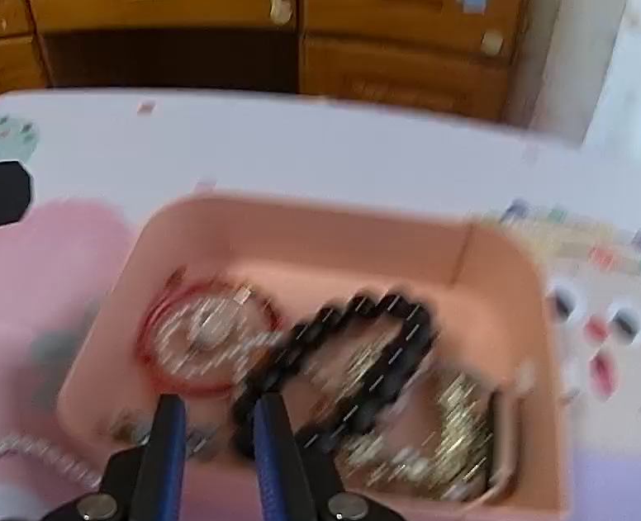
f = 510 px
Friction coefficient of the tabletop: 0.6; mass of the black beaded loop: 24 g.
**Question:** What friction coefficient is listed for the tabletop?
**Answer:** The tabletop's friction coefficient is listed as 0.6.

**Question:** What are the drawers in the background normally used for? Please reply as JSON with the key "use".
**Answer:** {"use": "storing things"}

**Question:** The surface at x=182, y=414 is how far from the camera?
**Answer:** The surface at x=182, y=414 sits about 10.8 centimetres away.

**Question:** How far is the surface at x=196, y=339 from where the picture was taken?
**Answer:** The depth is 21.7 centimetres.

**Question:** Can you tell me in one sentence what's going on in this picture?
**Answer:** A gripper reaches toward a pink tray of bracelets and other jewelry on a pale patterned table, with wooden drawers in the background.

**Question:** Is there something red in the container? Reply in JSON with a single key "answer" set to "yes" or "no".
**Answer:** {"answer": "yes"}

